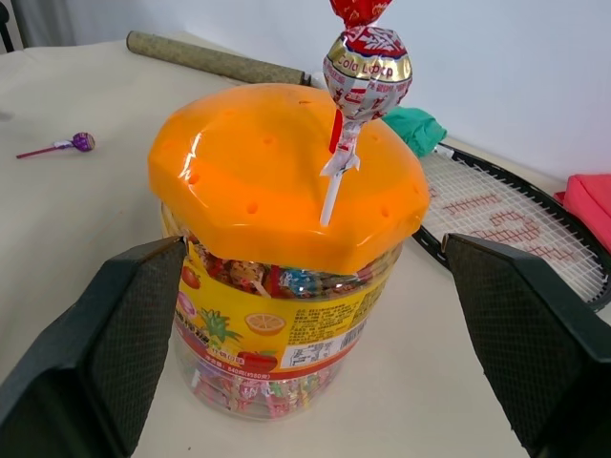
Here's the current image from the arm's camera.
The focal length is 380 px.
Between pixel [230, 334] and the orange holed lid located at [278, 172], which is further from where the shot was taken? Pixel [230, 334].
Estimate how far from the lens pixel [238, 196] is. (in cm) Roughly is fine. 16 cm.
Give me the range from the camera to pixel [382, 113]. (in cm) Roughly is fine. 12 cm.
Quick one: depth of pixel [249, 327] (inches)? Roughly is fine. 7 in.
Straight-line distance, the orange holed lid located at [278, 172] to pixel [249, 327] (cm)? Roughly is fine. 8 cm.
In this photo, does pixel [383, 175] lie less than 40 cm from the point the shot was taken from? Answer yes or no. Yes.
